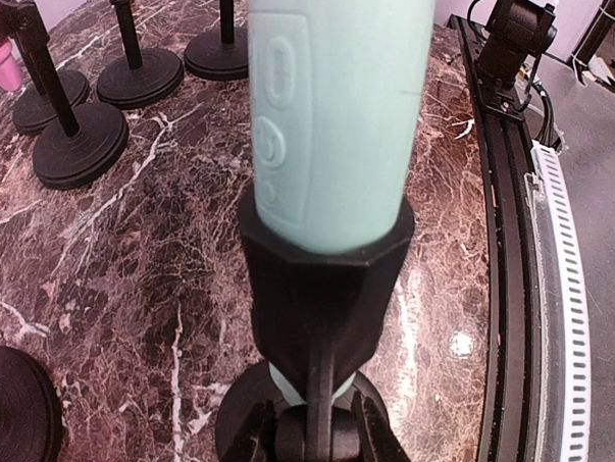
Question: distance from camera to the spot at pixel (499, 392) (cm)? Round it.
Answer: 23 cm

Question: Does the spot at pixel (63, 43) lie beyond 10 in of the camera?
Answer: yes

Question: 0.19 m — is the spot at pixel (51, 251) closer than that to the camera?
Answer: no

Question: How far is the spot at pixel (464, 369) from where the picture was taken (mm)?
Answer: 237 mm

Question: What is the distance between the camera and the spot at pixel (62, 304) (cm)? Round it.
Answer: 23 cm

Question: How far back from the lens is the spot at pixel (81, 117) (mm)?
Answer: 301 mm

